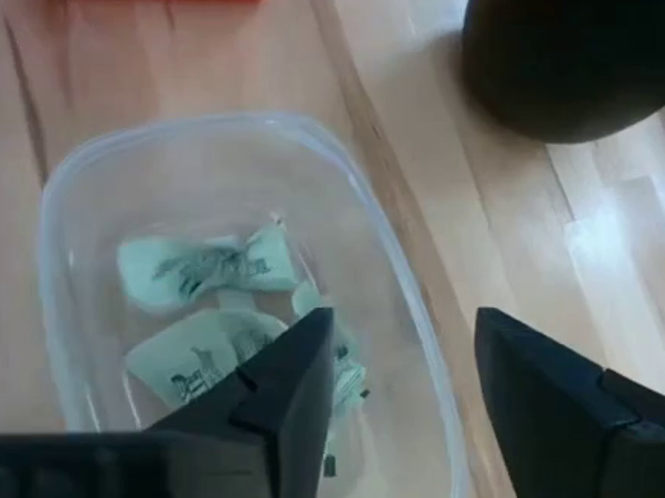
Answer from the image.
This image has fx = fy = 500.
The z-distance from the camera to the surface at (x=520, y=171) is 248 mm.
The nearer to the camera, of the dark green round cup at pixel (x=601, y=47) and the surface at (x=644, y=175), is the dark green round cup at pixel (x=601, y=47).
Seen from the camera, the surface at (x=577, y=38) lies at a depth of 179 mm.
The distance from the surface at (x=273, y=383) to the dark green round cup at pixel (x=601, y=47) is 177 mm.
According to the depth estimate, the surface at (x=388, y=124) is 227 mm from the camera.
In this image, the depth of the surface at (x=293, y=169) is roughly 205 mm.
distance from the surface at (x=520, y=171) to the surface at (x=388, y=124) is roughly 76 mm
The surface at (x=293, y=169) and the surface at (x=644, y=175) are 216 mm apart.
